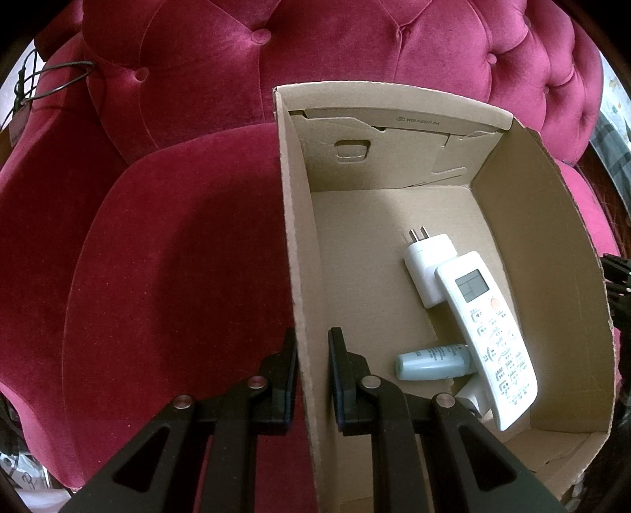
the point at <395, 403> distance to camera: 6.7 centimetres
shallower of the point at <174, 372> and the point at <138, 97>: the point at <174, 372>
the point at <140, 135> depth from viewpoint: 27.4 centimetres
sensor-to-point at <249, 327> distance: 18.2 centimetres
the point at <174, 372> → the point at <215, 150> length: 27.0 centimetres
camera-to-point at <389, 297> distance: 18.9 centimetres
